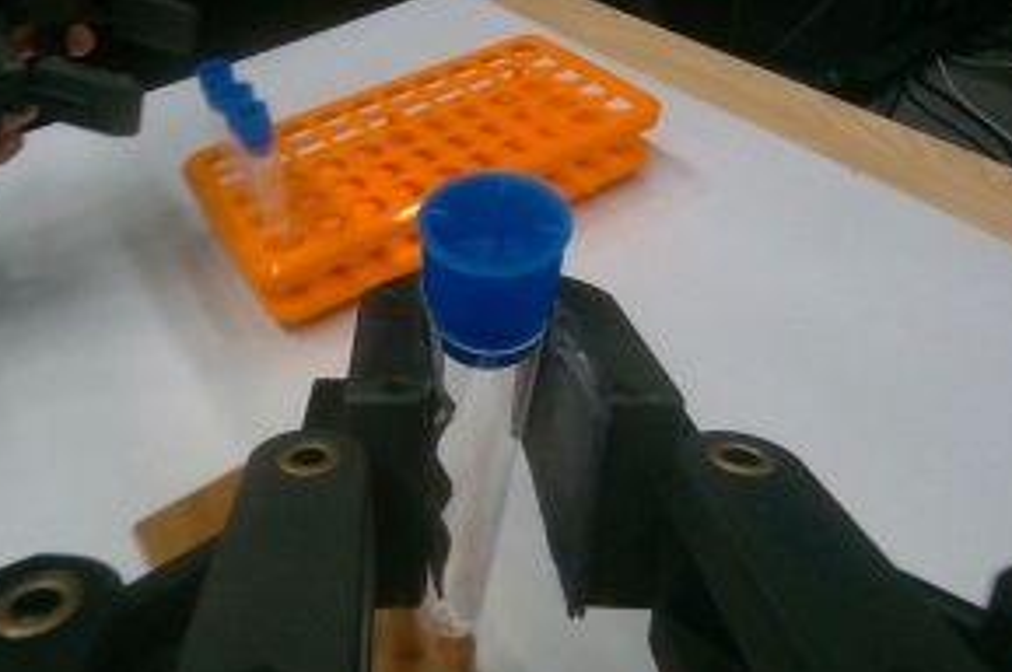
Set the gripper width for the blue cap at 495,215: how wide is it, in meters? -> 0.012 meters
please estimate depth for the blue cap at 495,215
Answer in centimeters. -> 7.5 centimeters
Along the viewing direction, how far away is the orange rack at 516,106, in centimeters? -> 42.7 centimeters
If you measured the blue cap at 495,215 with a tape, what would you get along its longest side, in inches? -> 0.8 inches
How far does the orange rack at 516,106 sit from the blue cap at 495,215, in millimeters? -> 369 millimeters
